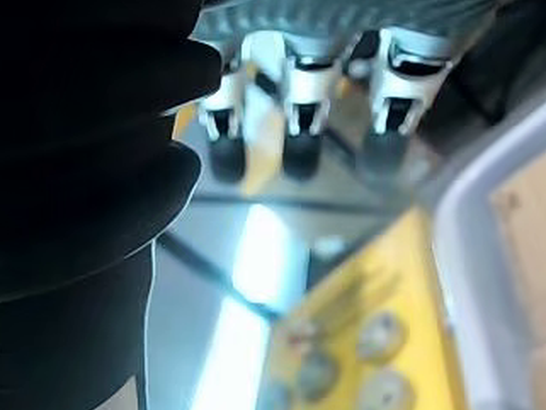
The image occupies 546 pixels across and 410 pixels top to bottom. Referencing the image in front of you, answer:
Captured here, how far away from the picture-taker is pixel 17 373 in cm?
6.0

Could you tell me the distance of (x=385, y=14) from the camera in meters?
0.104

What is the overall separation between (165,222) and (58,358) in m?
0.021

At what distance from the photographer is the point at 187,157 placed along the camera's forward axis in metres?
0.070

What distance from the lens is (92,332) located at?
6.3cm

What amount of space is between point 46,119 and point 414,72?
0.370ft

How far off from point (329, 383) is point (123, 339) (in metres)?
0.780

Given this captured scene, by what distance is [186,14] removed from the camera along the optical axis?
60mm

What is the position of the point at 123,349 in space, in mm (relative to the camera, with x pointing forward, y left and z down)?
(68, 20, 20)

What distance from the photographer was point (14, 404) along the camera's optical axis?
0.203 ft

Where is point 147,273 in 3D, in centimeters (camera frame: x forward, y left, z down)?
(6.9, 1.7, 0.9)

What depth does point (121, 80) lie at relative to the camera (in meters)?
0.053

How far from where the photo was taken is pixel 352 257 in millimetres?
944

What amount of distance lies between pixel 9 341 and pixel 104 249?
16 millimetres

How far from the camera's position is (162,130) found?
0.066 metres

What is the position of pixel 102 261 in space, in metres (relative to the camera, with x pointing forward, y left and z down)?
(0.057, 0.019, 0.006)
